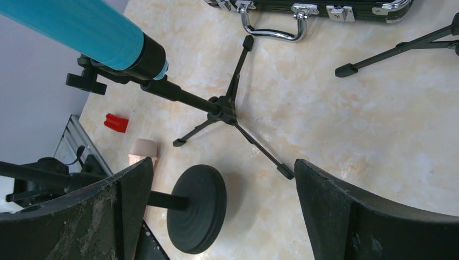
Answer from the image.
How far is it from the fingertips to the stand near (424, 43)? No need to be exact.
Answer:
~0.20 m.
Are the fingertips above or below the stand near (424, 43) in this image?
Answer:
Below.
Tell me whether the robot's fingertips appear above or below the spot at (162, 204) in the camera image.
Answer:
Above.
